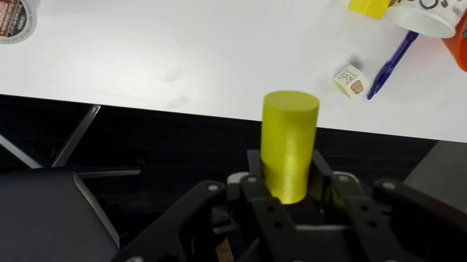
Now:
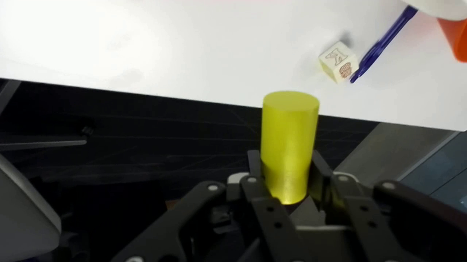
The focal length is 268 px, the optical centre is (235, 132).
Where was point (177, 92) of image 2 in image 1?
[216, 111]
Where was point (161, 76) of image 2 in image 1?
[204, 99]
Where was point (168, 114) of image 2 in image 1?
[211, 145]
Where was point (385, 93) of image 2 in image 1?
[407, 108]
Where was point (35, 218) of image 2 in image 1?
[99, 233]
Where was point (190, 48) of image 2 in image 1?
[225, 77]
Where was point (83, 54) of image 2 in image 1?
[152, 85]
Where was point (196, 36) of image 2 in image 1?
[230, 68]
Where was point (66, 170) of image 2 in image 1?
[122, 198]
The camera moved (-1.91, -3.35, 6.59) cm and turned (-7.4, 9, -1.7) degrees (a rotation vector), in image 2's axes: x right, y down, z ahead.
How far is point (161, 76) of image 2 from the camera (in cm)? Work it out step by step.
Same point in image 1: (204, 99)
Lens distortion: small
Corrected for the turn = (204, 99) rotated by (7.4, -9, 1.7) degrees = (160, 60)
Parallax in y = 60 - 76 = -16 px
Pixels from centre = 60 - 132 = -72 px
Depth = (focal length * move down - pixels from centre * move ahead) / parallax = (268 * (-3.35) - (-72) * 6.59) / (-16) = (-897.8 - (-474.48)) / (-16) = -423.32 / (-16) = 26.5 cm
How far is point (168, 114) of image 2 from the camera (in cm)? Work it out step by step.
Same point in image 1: (211, 145)
Lens distortion: small
Corrected for the turn = (211, 145) rotated by (7.4, -9, 1.7) degrees = (168, 109)
Parallax in y = 109 - 114 = -5 px, too small to triangulate
Depth: about 139.0 cm
